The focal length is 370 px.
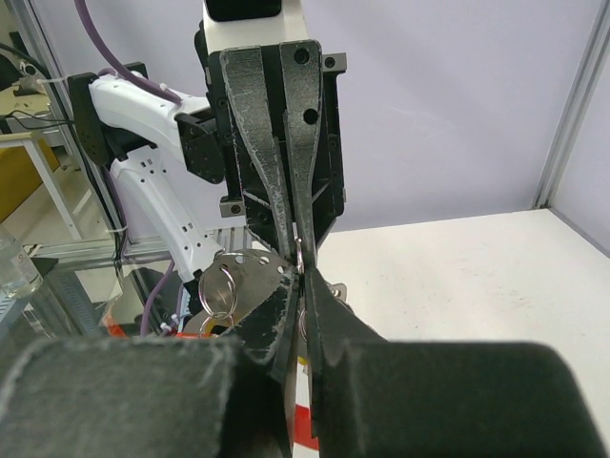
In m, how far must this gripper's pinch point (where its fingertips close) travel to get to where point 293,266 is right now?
0.006

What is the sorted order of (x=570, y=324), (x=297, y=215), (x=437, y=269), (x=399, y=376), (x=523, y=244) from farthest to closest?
(x=523, y=244) → (x=437, y=269) → (x=570, y=324) → (x=297, y=215) → (x=399, y=376)

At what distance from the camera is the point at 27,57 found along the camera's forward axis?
24.10 inches

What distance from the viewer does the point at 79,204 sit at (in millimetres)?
2123

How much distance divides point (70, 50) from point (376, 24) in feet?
1.764

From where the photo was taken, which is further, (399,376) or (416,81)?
(416,81)

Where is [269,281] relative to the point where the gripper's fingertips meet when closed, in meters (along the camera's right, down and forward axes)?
(-0.014, 0.003, 0.003)

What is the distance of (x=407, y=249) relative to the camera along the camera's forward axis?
77.7 cm

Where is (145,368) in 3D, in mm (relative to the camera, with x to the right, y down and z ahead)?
(-14, 12, 32)

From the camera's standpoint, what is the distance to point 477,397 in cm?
3.1

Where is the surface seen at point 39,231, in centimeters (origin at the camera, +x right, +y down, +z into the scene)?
(-169.6, -0.1, 233.2)

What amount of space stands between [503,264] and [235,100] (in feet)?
2.285

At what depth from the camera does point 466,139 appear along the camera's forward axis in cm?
81.3

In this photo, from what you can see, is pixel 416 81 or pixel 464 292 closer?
pixel 464 292

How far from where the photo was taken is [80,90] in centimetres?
43.1

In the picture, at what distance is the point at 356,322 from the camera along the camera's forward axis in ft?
0.298

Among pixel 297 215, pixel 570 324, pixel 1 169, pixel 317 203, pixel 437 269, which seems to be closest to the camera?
pixel 297 215

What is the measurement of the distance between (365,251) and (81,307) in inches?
27.01

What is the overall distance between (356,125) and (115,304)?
2.256 ft

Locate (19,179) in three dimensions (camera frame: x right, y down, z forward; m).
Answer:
(-1.995, -0.359, 2.551)

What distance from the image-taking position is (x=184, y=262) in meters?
0.516

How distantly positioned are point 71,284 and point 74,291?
0.067 feet

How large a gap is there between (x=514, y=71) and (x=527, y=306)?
0.464 metres

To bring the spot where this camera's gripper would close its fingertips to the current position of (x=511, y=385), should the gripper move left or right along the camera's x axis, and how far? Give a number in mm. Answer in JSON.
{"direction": "right", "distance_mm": 19}

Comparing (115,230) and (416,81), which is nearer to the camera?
(416,81)

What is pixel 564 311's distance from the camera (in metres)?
0.620

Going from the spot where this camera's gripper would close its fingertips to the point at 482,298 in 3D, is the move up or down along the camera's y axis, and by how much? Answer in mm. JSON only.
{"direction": "down", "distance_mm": 101}
